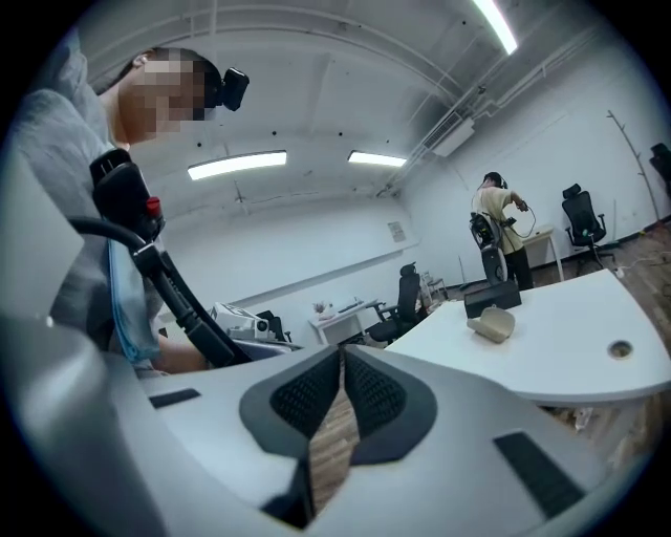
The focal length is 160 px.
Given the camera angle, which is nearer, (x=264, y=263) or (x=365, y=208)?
(x=264, y=263)

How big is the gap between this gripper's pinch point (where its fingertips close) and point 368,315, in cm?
327.9

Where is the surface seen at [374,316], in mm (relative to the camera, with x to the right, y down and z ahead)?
(742, 1072, 3225)

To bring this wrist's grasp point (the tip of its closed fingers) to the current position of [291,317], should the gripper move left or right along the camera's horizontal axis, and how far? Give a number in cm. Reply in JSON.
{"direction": "left", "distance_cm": 84.0}

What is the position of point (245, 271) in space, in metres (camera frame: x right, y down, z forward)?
(-1.641, 0.096, 2.532)

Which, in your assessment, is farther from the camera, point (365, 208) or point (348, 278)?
point (365, 208)

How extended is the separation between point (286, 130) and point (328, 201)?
69.24 inches

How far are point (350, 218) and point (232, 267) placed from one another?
2.604 m

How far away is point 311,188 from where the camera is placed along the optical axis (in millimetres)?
3060

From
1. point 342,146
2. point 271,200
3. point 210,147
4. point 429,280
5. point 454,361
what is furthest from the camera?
point 429,280

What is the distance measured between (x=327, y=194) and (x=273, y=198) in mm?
1175

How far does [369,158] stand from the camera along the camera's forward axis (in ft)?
7.060

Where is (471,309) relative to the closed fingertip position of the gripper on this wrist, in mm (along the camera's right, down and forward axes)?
(565, 135, 440)

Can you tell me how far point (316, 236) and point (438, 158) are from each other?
3.255m

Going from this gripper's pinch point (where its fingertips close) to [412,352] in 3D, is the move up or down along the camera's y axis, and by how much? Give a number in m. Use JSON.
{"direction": "down", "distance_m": 0.278}

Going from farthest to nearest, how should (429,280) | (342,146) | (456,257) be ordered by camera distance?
(429,280) → (456,257) → (342,146)

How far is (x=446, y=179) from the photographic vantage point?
9.416 ft

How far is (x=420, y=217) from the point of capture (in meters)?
3.826

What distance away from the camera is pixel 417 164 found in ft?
10.494

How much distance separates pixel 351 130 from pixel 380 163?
70.8 cm

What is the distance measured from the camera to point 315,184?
2974 millimetres

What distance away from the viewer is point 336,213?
3.385m

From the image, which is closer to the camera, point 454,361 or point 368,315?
point 454,361

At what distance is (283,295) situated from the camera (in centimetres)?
270.5

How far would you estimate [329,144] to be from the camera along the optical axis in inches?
87.80

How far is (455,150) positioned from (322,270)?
146.95 inches

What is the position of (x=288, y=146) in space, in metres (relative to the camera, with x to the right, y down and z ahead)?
(-0.774, -1.814, 2.014)
